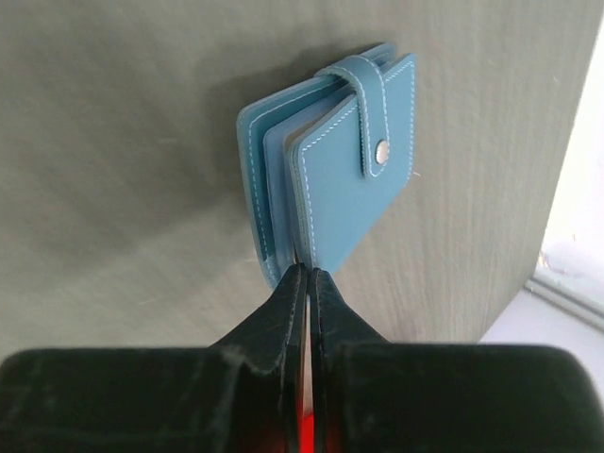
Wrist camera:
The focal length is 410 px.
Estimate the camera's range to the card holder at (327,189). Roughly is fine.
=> 15 cm
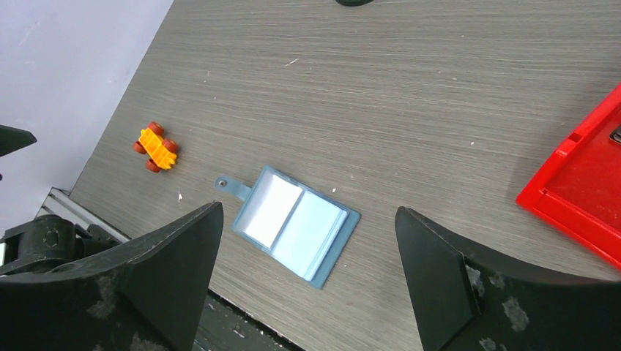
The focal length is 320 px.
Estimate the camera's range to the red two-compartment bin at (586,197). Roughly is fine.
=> 29 cm
